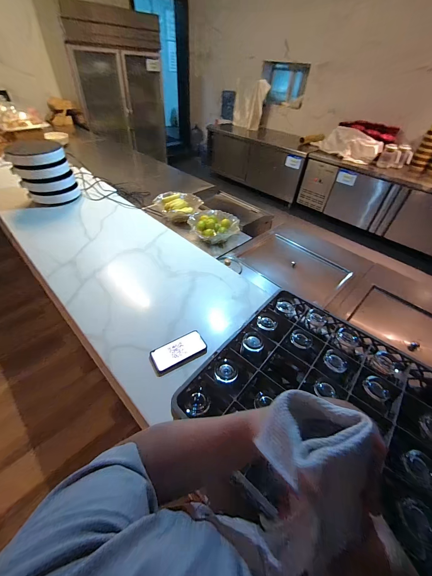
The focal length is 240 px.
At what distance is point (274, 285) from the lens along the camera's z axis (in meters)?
1.09

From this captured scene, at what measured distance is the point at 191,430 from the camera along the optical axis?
34.0 centimetres

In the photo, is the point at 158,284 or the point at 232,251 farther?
the point at 232,251

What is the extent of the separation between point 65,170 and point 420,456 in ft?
6.30

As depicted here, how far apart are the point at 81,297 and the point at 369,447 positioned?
923 millimetres

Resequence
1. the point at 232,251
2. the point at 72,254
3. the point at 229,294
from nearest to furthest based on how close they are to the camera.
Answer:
the point at 229,294 → the point at 72,254 → the point at 232,251

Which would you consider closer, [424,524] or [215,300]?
[424,524]

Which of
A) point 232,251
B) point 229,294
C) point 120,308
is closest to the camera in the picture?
point 120,308

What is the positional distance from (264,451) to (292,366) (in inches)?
18.85

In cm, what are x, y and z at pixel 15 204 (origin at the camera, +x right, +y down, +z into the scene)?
(-118.5, -49.4, 140.1)

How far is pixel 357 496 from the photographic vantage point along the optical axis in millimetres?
215

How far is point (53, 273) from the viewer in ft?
3.14

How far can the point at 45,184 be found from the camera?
55.66 inches

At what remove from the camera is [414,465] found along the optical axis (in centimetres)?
43.6

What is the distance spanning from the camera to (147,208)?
1.63 metres

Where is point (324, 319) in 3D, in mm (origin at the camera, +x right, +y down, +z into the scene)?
(320, 92, 703)

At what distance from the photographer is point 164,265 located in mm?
1027

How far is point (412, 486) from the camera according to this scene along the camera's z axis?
1.358ft

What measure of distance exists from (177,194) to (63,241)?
30.82 inches

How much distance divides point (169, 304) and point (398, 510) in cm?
73.3

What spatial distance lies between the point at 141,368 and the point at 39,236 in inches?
37.06

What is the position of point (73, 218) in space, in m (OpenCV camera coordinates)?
(-0.790, -0.383, 1.317)

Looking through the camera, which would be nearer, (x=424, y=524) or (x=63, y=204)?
(x=424, y=524)
